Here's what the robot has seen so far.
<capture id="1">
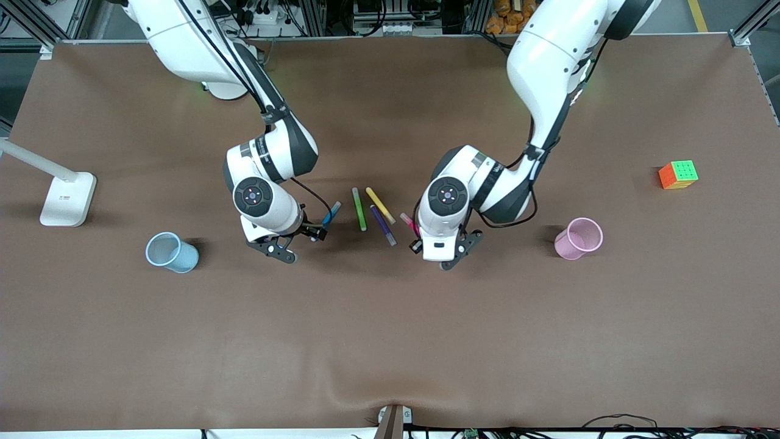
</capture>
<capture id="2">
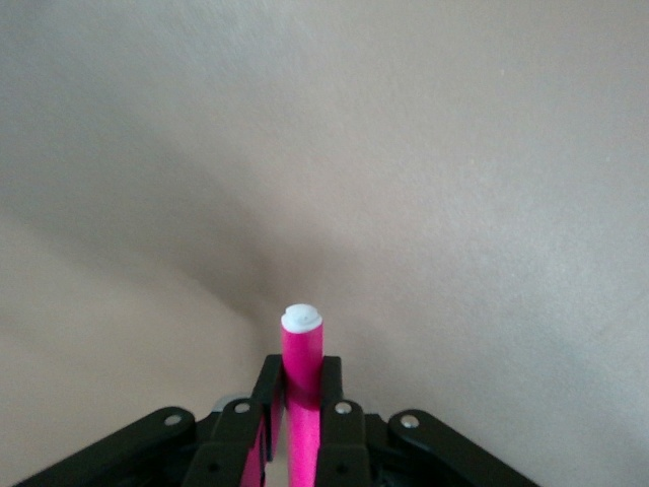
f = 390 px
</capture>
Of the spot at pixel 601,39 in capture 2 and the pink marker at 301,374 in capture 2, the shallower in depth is the pink marker at 301,374 in capture 2.
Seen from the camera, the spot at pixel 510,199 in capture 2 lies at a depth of 18.8 cm.
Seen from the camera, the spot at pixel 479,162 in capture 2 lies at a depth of 18.5 cm.
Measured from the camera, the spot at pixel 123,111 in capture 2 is 18.8 cm away.
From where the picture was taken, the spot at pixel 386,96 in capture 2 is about 18.0 cm away.
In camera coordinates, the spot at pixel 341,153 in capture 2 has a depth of 18.8 cm.
